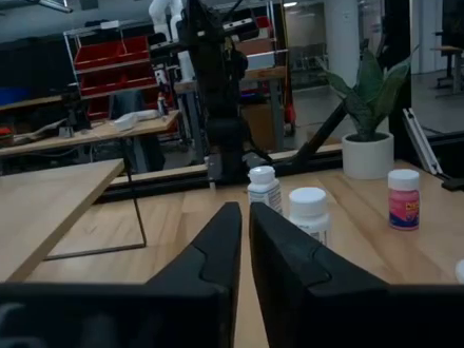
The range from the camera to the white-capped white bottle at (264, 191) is 536 millimeters.
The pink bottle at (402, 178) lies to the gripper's right.
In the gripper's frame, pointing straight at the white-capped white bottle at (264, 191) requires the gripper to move down.
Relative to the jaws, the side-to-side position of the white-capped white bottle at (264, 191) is 60 millimeters right.
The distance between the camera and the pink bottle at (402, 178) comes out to 450 millimeters.
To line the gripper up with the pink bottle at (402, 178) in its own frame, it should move 232 millimeters right and 119 millimeters down.
